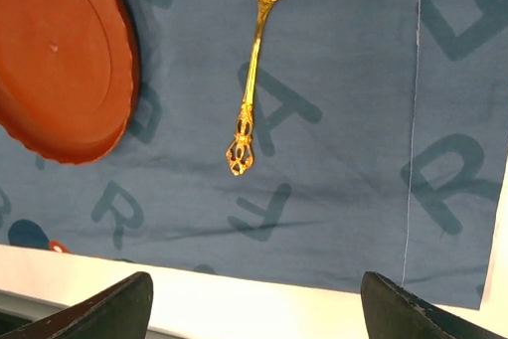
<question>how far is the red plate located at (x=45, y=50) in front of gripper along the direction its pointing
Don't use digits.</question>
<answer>twenty-one centimetres</answer>
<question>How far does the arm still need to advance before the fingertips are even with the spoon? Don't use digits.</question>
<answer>thirteen centimetres</answer>
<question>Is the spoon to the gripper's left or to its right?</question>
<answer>left</answer>
